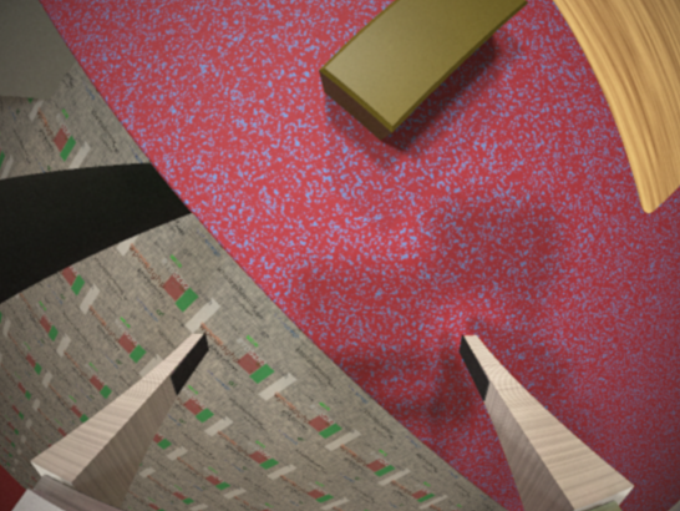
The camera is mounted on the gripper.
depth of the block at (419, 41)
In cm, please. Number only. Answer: 8.8
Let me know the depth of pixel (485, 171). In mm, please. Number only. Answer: 135
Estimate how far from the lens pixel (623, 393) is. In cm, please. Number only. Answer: 17.4
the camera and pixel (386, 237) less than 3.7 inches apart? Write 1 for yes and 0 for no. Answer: 0
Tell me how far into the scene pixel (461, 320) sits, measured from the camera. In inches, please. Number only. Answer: 6.1
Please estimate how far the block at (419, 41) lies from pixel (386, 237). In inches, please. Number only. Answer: 3.2
